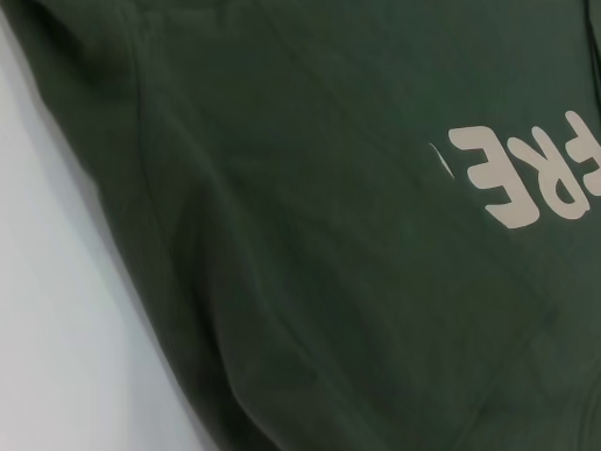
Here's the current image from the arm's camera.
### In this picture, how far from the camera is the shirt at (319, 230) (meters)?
0.261 m.

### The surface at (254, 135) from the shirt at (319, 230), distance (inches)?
1.7 in.

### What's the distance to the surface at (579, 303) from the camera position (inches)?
12.6 in.

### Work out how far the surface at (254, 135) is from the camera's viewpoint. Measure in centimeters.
26.7 cm.

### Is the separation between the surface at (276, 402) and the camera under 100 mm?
No.

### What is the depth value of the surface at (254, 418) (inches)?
8.6 in.

